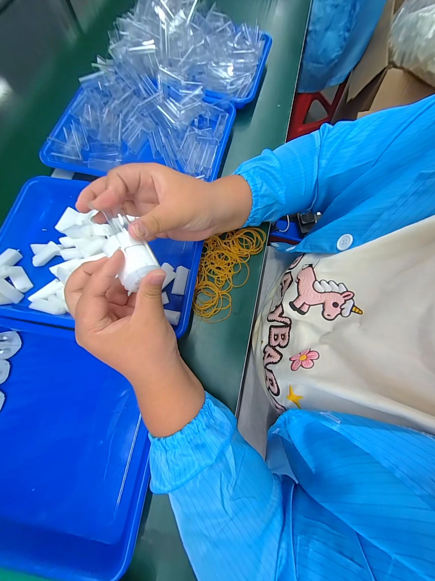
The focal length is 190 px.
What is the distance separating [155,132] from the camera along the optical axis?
39.8cm

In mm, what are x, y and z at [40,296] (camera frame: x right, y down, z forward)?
(-272, 9, 299)

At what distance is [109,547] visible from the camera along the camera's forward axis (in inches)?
8.90

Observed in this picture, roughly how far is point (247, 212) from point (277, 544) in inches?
14.41

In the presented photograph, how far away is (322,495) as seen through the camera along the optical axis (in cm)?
18.2

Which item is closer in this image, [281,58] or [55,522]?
[55,522]

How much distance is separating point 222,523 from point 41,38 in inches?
71.36

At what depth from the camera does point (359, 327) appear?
0.206 m

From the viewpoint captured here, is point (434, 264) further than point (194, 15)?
No

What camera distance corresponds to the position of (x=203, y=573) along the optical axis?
175 millimetres

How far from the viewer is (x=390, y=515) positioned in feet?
0.417

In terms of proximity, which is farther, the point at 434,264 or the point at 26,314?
the point at 26,314

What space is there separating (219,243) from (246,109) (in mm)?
330

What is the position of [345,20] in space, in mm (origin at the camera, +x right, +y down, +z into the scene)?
(540, -1138, 822)

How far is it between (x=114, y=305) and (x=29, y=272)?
234 millimetres

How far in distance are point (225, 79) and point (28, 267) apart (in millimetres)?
537

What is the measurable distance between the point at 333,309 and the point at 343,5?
1376mm

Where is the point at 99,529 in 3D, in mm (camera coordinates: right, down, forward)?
(-145, 293, 239)

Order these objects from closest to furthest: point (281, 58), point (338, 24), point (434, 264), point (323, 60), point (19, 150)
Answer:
point (434, 264)
point (281, 58)
point (338, 24)
point (323, 60)
point (19, 150)

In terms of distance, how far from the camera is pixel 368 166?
23.6 centimetres

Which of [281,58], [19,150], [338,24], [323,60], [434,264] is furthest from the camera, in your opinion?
[19,150]

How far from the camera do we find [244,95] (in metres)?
0.420

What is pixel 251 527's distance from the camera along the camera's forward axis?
0.595 ft
